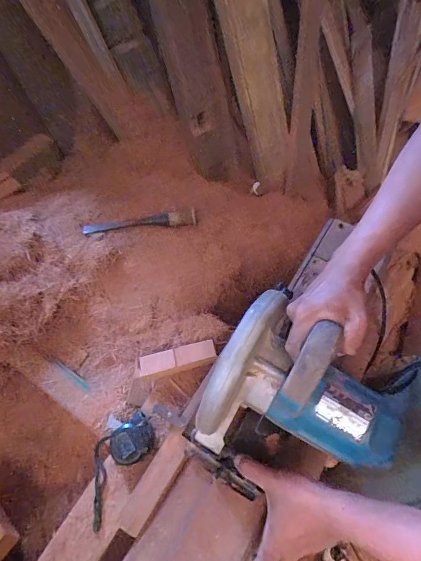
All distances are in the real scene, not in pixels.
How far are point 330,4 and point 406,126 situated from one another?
54.7cm

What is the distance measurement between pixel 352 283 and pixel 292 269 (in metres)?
0.51

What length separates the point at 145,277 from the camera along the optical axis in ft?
2.38

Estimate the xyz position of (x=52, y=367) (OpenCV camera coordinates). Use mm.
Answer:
(-293, 162, 635)

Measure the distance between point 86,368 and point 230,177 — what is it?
0.81m

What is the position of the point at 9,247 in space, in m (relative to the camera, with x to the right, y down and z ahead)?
(-0.402, -0.065, 0.685)

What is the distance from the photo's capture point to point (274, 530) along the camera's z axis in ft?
1.22

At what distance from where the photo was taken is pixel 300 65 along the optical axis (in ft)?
3.75

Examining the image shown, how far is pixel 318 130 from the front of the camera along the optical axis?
1.33 metres

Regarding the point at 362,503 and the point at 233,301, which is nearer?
the point at 362,503

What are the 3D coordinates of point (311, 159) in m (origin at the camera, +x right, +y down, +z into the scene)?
(0.397, -0.473, 1.339)

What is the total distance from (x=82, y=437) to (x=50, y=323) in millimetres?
234

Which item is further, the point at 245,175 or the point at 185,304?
the point at 245,175

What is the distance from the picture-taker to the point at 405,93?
4.401 ft

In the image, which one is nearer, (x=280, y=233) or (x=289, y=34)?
(x=280, y=233)

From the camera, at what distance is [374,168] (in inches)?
55.38

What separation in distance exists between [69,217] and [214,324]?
433mm

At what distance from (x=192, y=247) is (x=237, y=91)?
20.50 inches

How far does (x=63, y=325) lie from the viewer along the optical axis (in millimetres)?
660

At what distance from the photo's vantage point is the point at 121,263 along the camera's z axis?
0.72 meters

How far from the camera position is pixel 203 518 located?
0.43 metres

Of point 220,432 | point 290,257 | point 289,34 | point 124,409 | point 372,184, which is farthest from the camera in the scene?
point 372,184

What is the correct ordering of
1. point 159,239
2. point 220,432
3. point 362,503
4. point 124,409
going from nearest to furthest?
point 362,503 < point 220,432 < point 124,409 < point 159,239
